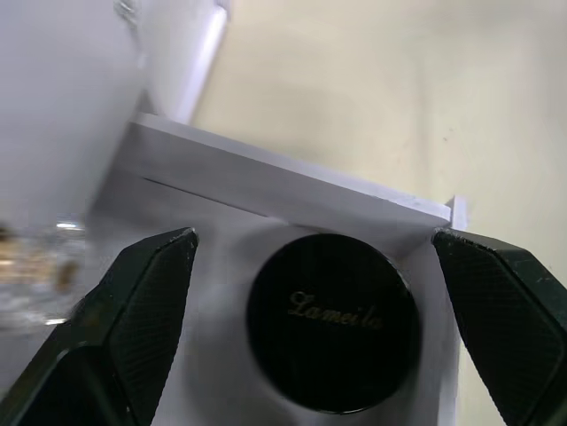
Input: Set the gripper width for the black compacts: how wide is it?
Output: I'd say 1.7in.
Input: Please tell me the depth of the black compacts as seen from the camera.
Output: Somewhere near 3.4in.
